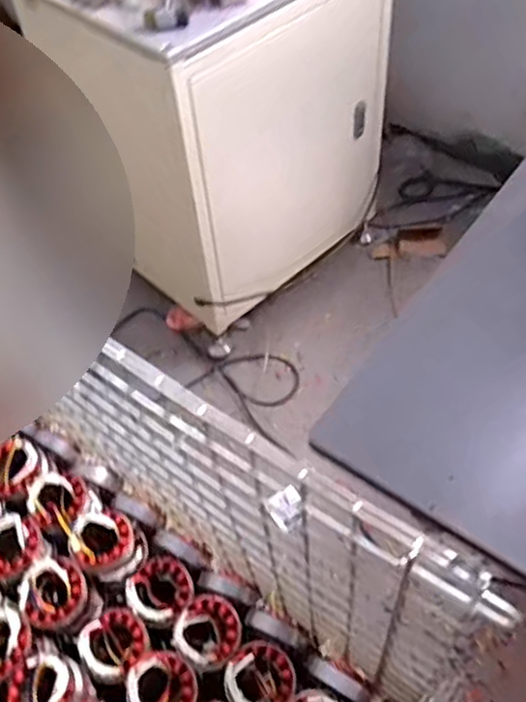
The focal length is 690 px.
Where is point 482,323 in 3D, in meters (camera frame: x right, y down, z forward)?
(0.200, -0.025, 0.636)

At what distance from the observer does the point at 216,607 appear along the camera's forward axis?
2.982 ft

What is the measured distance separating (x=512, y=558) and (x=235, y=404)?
103.7 centimetres

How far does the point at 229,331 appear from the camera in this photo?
1.630 metres

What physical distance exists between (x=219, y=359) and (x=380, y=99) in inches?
26.33

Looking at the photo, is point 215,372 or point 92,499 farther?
point 215,372

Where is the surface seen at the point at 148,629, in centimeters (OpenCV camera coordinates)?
(-15.4, 37.4, 91.8)

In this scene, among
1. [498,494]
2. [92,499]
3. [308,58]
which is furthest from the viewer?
[308,58]

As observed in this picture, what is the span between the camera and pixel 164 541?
0.968 meters

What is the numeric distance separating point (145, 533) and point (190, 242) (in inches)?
24.95

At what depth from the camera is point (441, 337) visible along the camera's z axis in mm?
626

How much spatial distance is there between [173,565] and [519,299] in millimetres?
589

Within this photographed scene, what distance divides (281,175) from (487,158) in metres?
0.786

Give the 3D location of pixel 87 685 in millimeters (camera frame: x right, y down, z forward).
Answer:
(-223, 423, 864)

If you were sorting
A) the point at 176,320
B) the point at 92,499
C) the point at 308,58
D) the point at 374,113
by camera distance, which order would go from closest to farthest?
the point at 92,499
the point at 308,58
the point at 374,113
the point at 176,320

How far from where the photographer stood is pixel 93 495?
40.10 inches

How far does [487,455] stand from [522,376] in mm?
87

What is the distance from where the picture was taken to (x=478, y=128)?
1.888 metres

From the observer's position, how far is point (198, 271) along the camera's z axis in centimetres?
144.2

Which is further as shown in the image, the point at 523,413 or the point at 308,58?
the point at 308,58

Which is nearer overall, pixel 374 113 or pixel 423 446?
pixel 423 446

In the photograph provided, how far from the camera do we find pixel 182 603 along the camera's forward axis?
92.6 cm

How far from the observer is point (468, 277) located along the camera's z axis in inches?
26.21
